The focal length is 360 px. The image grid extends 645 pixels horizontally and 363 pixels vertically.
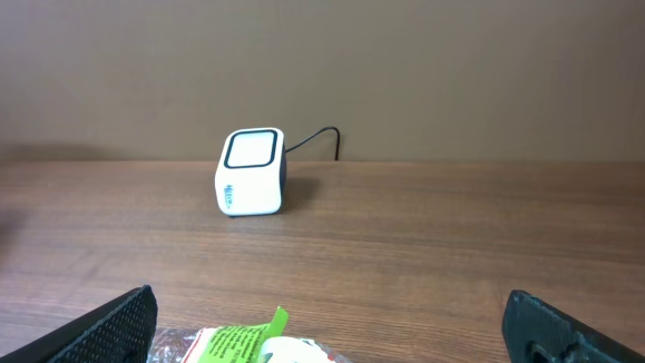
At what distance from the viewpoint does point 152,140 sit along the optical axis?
0.719m

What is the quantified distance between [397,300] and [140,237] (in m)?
0.343

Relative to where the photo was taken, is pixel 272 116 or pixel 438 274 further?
pixel 272 116

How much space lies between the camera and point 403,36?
20.66 inches

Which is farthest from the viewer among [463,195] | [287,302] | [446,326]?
[463,195]

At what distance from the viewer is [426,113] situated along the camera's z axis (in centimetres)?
57.4

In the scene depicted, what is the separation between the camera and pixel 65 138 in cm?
76.6

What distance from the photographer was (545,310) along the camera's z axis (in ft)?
0.255

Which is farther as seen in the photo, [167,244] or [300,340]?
[167,244]

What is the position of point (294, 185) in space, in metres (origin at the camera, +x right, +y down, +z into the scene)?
(-0.043, 0.006, 0.573)

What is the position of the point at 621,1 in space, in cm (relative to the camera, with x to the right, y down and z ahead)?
(38.4, -23.1, 44.7)

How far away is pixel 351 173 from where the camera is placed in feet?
1.955

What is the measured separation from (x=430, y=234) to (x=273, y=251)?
187mm

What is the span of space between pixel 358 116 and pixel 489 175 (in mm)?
226

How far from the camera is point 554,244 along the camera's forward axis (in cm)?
38.8

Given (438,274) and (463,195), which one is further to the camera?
(463,195)

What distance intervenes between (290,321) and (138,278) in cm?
19.0

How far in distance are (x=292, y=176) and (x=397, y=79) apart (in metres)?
0.229

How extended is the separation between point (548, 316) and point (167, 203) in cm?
56.6

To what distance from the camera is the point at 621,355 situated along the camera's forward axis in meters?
0.061

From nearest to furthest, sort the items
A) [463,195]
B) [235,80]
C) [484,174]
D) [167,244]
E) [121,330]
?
[121,330] → [167,244] → [463,195] → [484,174] → [235,80]

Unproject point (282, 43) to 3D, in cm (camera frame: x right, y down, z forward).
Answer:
(-6.3, -21.9, 57.0)

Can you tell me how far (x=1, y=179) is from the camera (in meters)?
0.718
